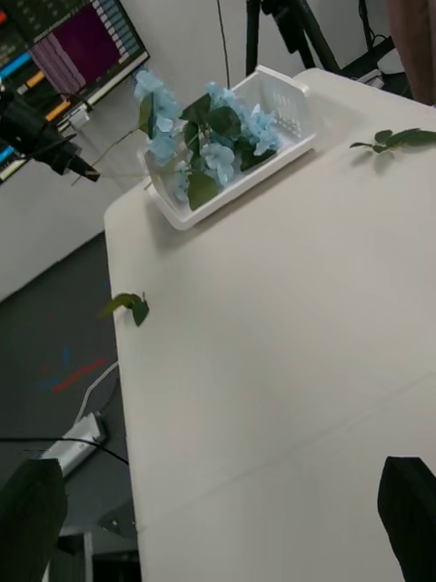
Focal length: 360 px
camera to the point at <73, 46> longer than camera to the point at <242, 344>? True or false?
true
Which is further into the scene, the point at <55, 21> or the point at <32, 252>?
The point at <32, 252> is the farther one.
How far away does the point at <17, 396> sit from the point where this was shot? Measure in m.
2.02 m from the camera.
